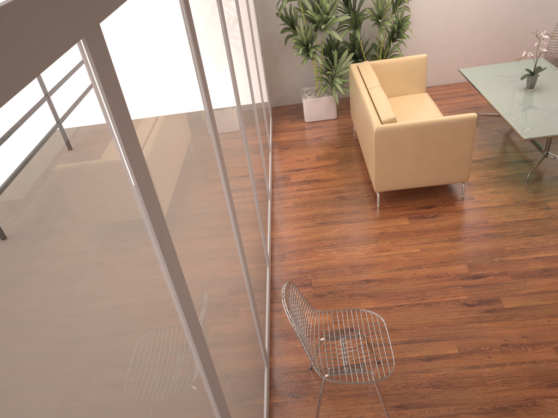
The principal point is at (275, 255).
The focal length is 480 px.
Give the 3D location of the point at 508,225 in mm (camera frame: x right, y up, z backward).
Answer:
(1982, 260, -4088)

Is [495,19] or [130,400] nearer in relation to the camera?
[130,400]

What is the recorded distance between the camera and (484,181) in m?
4.66

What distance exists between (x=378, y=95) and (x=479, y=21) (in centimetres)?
277

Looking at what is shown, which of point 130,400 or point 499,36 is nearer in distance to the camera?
point 130,400

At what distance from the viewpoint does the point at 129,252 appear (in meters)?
1.02

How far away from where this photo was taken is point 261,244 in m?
3.56

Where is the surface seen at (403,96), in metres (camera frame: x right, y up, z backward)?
(1.46, 1.82, -5.49)

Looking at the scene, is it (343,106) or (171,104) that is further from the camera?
(343,106)

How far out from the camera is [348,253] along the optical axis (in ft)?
13.4

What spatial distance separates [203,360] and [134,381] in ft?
1.78

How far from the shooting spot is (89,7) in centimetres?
93

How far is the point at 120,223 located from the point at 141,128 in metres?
0.31

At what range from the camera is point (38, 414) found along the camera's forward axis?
2.12 ft

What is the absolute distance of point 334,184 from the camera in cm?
498

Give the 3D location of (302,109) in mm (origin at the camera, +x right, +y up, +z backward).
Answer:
(378, 2034, -6666)

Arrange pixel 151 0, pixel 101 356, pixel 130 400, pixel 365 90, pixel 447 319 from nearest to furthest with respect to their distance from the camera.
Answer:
pixel 101 356 → pixel 130 400 → pixel 151 0 → pixel 447 319 → pixel 365 90

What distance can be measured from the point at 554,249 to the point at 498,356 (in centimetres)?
125

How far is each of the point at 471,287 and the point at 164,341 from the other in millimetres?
2953

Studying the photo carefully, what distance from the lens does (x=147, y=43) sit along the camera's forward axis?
1.31 m

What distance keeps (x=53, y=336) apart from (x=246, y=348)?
1.73m

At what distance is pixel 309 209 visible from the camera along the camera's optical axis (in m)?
4.68

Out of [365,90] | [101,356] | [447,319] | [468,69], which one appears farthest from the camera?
[468,69]
